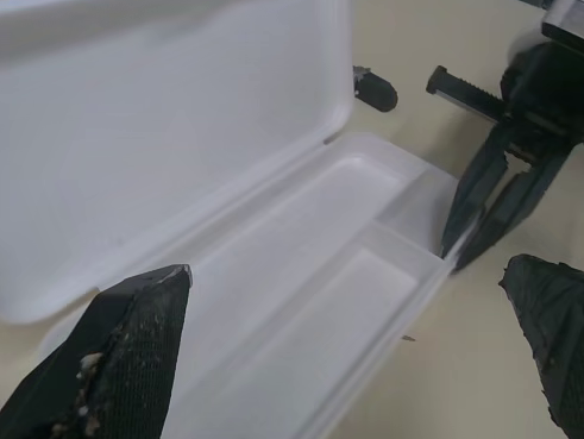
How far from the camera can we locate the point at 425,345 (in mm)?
200

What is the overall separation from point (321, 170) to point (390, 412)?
151 mm

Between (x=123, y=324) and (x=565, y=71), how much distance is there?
7.87 inches

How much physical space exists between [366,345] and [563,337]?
12.7cm

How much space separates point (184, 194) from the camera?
237 millimetres

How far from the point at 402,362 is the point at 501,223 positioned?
3.09 inches

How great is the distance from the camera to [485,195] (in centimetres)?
22.1

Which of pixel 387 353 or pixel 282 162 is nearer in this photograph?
pixel 387 353

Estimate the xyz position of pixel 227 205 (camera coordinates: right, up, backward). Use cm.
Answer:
(-3.3, 0.7, -24.6)

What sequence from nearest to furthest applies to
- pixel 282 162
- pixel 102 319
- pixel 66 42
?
pixel 102 319, pixel 66 42, pixel 282 162

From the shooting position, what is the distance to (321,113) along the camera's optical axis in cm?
30.9

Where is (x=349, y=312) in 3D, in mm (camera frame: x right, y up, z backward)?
(26, -43, -214)

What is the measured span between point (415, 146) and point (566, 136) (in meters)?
0.105

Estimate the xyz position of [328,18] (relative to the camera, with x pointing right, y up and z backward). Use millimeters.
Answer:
(23, 127, -299)

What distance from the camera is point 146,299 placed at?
78 mm

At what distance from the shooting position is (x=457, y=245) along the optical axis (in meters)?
0.224

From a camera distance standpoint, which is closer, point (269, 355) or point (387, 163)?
point (269, 355)

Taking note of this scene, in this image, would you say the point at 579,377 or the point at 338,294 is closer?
the point at 579,377

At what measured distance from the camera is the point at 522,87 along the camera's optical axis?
0.205 meters

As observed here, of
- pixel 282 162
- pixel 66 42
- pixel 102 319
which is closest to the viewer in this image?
pixel 102 319

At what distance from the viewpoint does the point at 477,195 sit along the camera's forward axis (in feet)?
0.724

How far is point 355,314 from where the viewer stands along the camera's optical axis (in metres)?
0.213

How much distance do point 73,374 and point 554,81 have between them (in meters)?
0.209
